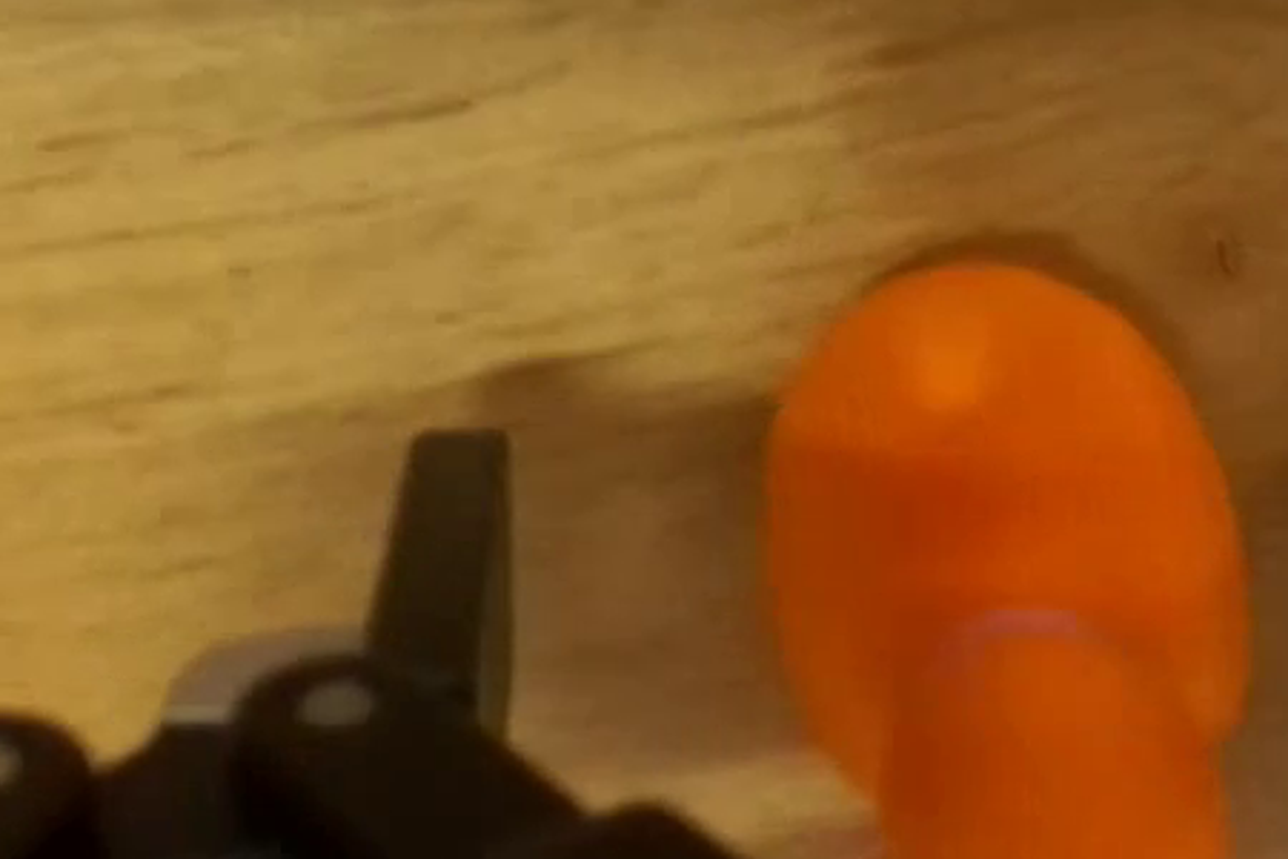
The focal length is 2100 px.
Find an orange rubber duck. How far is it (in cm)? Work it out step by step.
Pixel: (1006, 491)
Endpoints: (771, 622), (1249, 622)
Span in the image = 1249 - 771 = 478 px
Physical span ≈ 3.7 cm
Depth = focal length × physical span / span in the image = 2100 × 3.7 / 478 = 16.3 cm
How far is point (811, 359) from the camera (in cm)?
16.5
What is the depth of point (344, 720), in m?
0.115
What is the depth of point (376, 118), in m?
0.170
